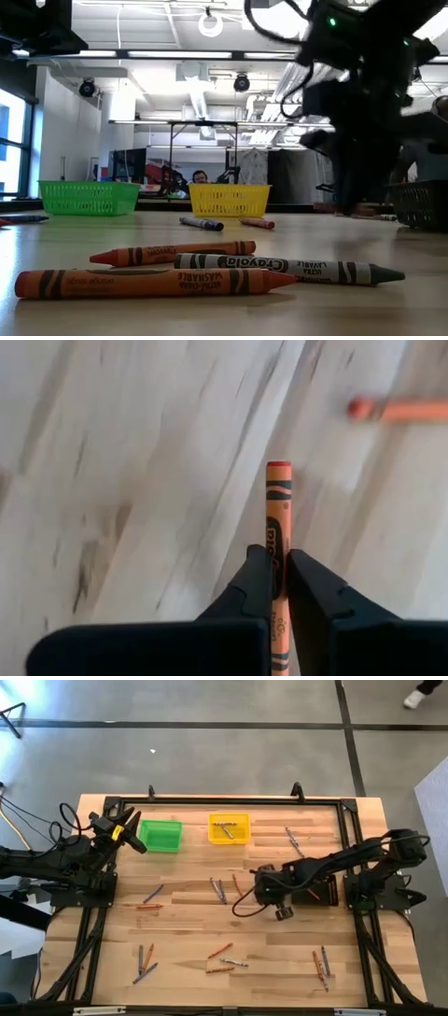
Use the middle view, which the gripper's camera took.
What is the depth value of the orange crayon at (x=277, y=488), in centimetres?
About 10.0cm.
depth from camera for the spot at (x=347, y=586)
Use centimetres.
About 7.2cm.
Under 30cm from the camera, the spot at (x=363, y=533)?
Yes.
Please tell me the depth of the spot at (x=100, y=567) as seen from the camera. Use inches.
About 5.2in.
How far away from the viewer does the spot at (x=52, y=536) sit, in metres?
About 0.132m.
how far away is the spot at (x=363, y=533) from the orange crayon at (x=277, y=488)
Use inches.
About 2.3in.
